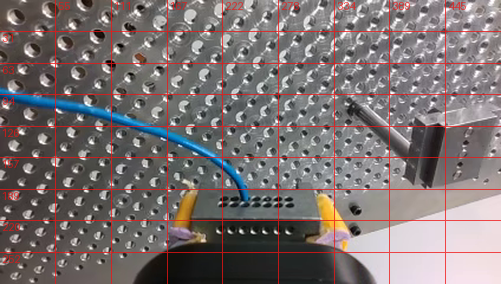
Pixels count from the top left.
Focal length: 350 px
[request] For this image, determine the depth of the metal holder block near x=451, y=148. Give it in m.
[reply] 0.187
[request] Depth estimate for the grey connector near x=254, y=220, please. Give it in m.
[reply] 0.111
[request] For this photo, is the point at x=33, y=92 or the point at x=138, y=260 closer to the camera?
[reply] point at x=33, y=92
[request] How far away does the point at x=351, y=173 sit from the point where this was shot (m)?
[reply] 0.338
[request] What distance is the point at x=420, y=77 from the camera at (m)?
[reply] 0.298
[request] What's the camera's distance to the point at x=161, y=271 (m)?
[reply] 0.078
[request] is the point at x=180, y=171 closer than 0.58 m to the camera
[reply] Yep
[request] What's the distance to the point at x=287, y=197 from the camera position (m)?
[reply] 0.123
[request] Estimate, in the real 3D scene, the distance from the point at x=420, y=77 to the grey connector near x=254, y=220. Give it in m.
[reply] 0.248
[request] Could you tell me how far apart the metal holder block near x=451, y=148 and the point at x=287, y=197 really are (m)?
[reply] 0.114
